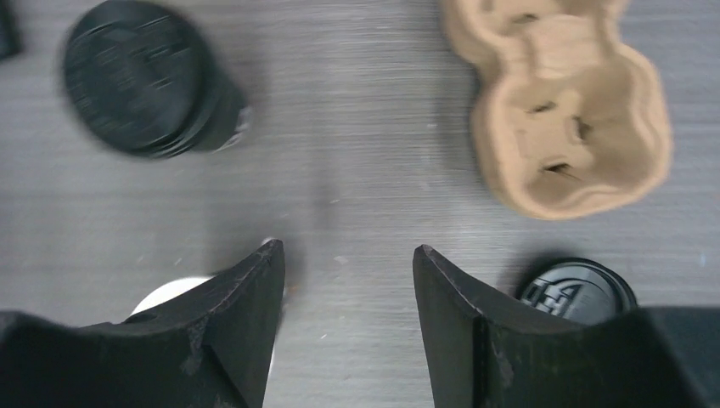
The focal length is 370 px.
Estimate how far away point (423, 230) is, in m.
0.32
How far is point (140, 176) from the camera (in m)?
0.32
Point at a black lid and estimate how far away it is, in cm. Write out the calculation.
Pixel: (138, 65)
Edge pixels: (63, 62), (213, 93)
Size in the image = √((213 - 63)² + (93 - 62)²) = 153 px
Physical size ≈ 8.2 cm
Distance from the camera = focal length · physical size / size in the image = 370 · 8.2 / 153 = 19.8 cm
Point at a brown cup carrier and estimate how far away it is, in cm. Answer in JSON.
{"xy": [570, 125], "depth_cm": 26.7}
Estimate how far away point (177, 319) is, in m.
0.07
